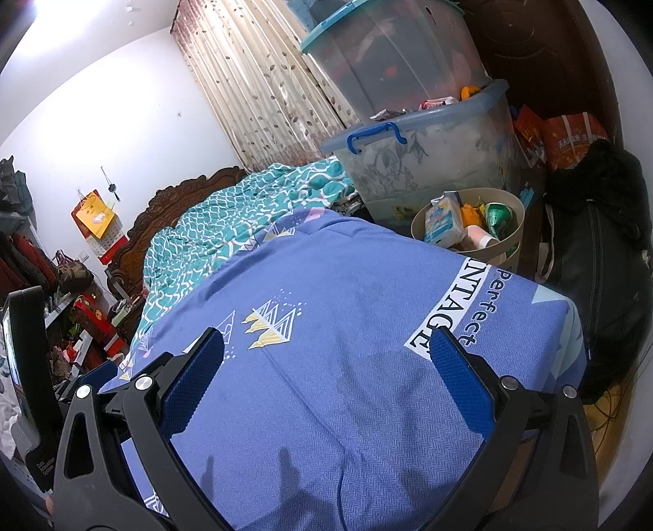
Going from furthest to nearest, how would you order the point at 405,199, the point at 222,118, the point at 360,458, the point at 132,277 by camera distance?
the point at 222,118 → the point at 132,277 → the point at 405,199 → the point at 360,458

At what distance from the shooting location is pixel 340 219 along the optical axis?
0.544 meters

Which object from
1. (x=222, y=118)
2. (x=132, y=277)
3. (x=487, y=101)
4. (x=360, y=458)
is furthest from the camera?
(x=222, y=118)

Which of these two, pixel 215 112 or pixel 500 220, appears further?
pixel 215 112

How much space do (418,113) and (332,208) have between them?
0.381m

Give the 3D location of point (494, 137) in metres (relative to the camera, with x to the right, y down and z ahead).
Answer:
(0.350, -0.264, 0.391)

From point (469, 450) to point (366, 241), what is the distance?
352 mm

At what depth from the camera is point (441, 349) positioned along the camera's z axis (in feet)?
0.310

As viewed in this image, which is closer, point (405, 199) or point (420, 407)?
point (420, 407)

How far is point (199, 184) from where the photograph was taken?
6.843ft

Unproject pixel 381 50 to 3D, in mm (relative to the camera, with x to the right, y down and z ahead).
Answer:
(113, -445, 377)

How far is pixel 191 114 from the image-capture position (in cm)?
192.9

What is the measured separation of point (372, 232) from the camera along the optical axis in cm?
44.6

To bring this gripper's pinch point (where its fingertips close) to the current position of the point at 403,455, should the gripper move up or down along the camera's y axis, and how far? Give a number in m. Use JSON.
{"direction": "down", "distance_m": 0.104}

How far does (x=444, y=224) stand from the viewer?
0.359 m

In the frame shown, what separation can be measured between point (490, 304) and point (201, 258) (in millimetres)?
1262

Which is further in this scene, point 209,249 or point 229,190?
point 229,190

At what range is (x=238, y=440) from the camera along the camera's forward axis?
0.699 feet

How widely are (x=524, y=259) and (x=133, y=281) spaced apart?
8.417ft

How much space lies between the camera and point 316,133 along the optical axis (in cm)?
146.2

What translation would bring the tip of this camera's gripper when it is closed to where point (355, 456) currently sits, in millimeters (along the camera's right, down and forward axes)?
(21, 115, 27)

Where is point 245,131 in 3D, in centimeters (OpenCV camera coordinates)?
(-71.4, -117.1, 192.1)

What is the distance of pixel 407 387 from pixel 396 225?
0.541 metres

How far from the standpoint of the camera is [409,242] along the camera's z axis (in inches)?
14.21

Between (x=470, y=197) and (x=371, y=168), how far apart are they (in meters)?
0.247

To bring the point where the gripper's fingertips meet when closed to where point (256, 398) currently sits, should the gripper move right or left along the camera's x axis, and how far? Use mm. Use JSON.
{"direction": "left", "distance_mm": 84}

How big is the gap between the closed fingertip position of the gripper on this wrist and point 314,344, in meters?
0.173
